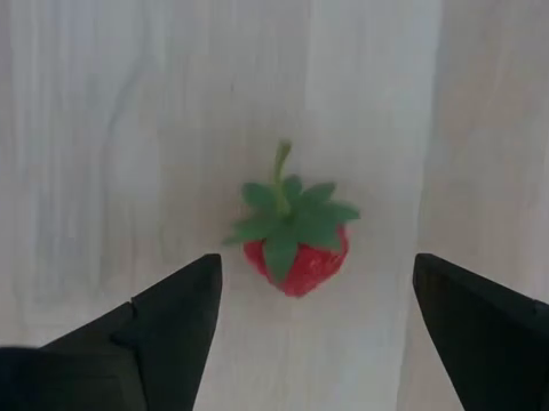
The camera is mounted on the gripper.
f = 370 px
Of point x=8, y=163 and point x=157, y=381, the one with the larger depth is point x=8, y=163.
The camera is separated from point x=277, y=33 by 12.7 cm.
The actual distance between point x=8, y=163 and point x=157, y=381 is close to 10.1 cm.
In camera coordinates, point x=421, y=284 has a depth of 10.2 cm.
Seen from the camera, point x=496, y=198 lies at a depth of 14.0 cm.
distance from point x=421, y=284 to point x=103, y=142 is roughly 11.2 cm
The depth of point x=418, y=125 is 13.4 cm.
